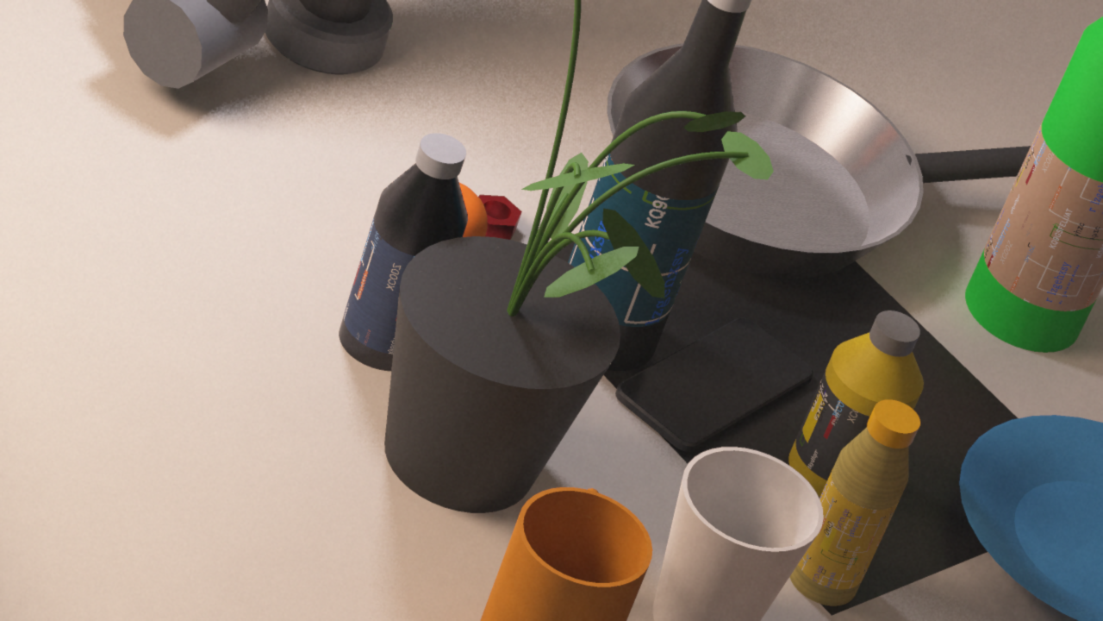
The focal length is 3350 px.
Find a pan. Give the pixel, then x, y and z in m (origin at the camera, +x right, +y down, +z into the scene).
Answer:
(819,168), at (0.199, -0.105, 2.488)

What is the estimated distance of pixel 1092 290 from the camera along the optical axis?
2371 mm

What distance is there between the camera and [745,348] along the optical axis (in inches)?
90.30

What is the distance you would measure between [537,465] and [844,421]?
0.215 metres

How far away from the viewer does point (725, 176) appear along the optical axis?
8.033 feet

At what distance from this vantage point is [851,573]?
2113 mm

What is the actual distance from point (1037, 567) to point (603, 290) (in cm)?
33.9

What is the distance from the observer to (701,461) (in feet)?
6.687

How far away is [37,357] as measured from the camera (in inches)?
82.83

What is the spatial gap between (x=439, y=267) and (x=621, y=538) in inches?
8.49

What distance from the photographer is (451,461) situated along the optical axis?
6.787 ft

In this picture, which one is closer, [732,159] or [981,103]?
[732,159]

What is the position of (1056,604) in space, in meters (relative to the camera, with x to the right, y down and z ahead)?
(0.326, 0.189, 2.159)

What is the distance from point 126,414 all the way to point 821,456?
45.6 cm

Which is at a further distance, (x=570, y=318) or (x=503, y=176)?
(x=503, y=176)

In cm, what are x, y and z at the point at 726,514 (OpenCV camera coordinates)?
(10.9, 12.6, 207.7)

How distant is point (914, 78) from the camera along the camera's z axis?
262.6cm

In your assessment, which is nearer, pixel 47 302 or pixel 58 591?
pixel 58 591
